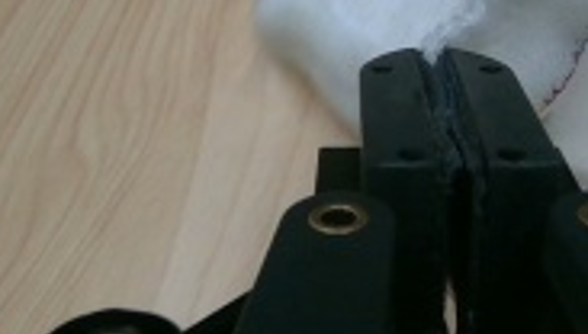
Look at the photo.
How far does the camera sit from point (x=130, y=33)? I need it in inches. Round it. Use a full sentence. The camera sees point (x=130, y=33) at a depth of 9 inches.
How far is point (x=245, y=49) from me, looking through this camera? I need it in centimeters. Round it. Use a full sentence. Point (x=245, y=49) has a depth from the camera of 20 centimeters.
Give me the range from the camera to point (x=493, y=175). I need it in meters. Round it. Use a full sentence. The distance between the lens and point (x=493, y=175) is 0.08 meters.
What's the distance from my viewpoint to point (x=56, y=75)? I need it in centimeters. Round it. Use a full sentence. The distance between the lens and point (x=56, y=75) is 22 centimeters.
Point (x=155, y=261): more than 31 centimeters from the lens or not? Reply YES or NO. NO
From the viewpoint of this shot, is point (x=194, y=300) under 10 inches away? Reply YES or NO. YES
